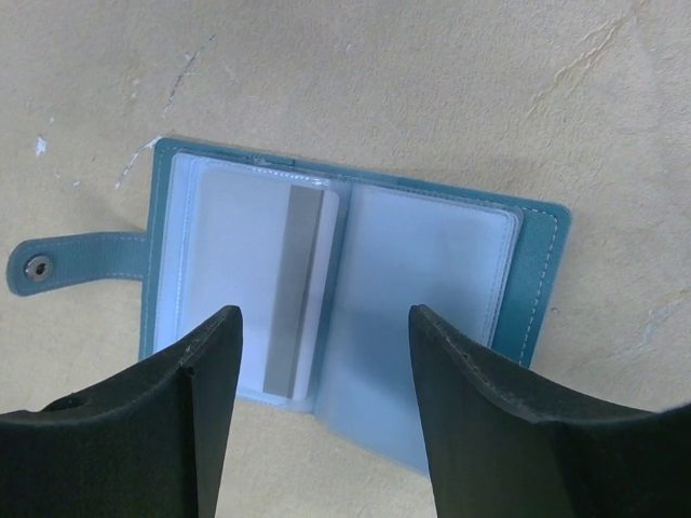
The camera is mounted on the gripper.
What distance is the spot at pixel (x=257, y=113) from the camera at? (in centimeters) Number only. Answer: 18.3
With the spot at pixel (x=620, y=166) as zero, what's the depth of the spot at pixel (x=63, y=133)? (in centimeters) Number only. Answer: 2.9
Judging from the image, how far is the spot at pixel (x=69, y=91) from the spot at pixel (x=62, y=118)? (in centimeters) Number only. Answer: 1.2
How far from the camera would you say the spot at pixel (x=200, y=332) is? (in centimeters) Number only. Answer: 11.4
Estimate the distance from the camera to the spot at pixel (x=181, y=107). (in centimeters) Number only. Answer: 18.7
What's the camera depth reading for the spot at pixel (x=69, y=91)? (in centimeters) Number only. Answer: 19.3
does the spot at pixel (x=62, y=118) sit further than 10 centimetres away from the lens
Answer yes or no. Answer: yes
